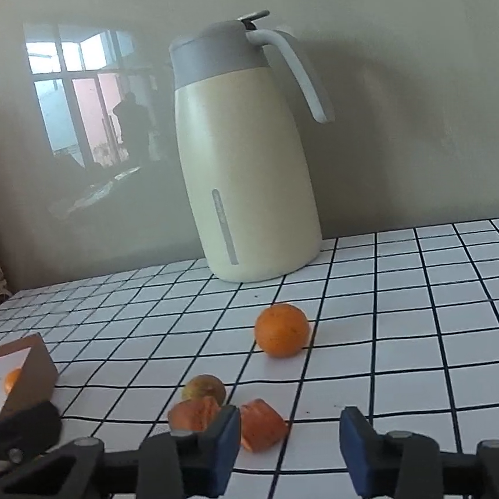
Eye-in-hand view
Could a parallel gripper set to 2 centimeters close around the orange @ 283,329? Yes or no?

No.

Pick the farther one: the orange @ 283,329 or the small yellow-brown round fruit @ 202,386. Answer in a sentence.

Of the orange @ 283,329 and the small yellow-brown round fruit @ 202,386, the one farther from the camera is the orange.

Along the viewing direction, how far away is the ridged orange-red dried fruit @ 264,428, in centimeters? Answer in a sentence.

The ridged orange-red dried fruit @ 264,428 lies at roughly 22.3 centimeters from the camera.

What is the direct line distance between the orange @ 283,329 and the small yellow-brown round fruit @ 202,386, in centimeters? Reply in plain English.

Straight-line distance, the orange @ 283,329 to the small yellow-brown round fruit @ 202,386: 7.2 centimeters.

